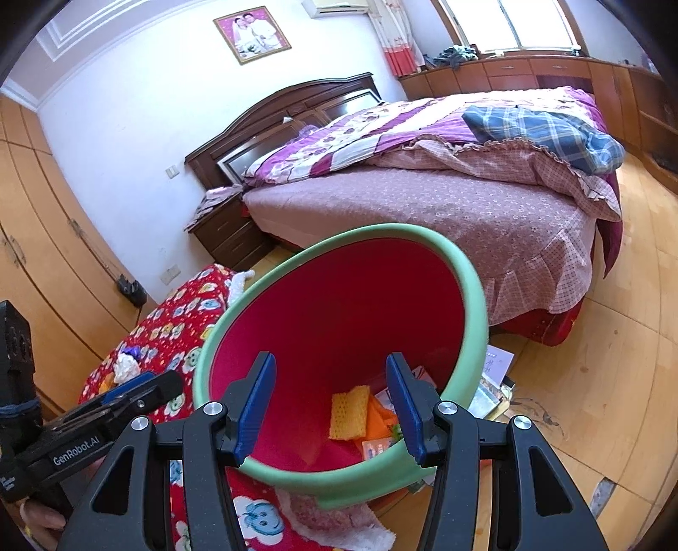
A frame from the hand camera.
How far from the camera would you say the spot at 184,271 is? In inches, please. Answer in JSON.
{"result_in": 74.3}
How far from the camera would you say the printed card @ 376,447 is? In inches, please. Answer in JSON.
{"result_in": 11.0}
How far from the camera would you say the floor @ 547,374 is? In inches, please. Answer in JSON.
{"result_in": 19.9}
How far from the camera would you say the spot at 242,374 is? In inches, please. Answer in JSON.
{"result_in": 9.8}
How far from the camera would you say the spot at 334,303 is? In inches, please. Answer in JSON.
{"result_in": 12.4}
